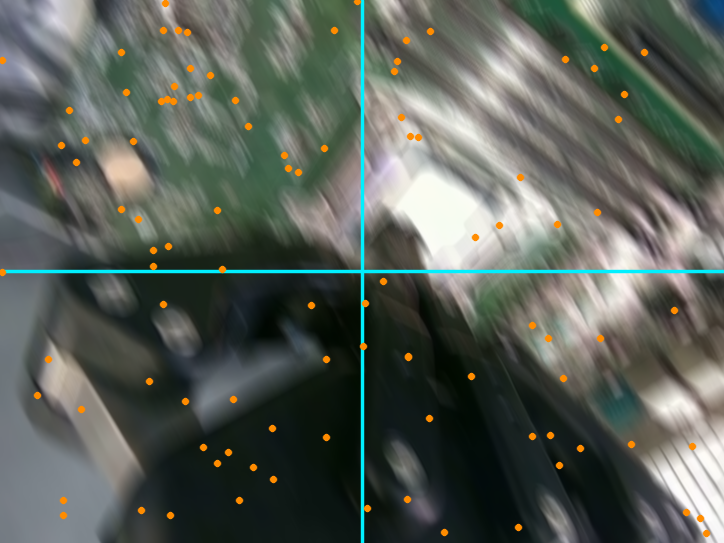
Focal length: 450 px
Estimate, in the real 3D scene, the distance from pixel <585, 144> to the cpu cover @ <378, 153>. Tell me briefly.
Roughly 8.0 centimetres in a straight line.

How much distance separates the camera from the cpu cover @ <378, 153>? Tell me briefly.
Somewhere near 17.4 centimetres.

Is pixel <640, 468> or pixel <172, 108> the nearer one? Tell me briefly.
That's pixel <640, 468>.

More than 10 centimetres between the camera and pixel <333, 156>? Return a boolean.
true

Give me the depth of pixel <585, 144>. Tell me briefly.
Depth: 17.2 centimetres.

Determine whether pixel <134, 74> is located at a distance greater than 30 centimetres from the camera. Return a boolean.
false

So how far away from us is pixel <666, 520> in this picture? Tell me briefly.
Roughly 7.8 centimetres from the viewpoint.

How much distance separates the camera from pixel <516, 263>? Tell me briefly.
Depth: 20.3 centimetres.

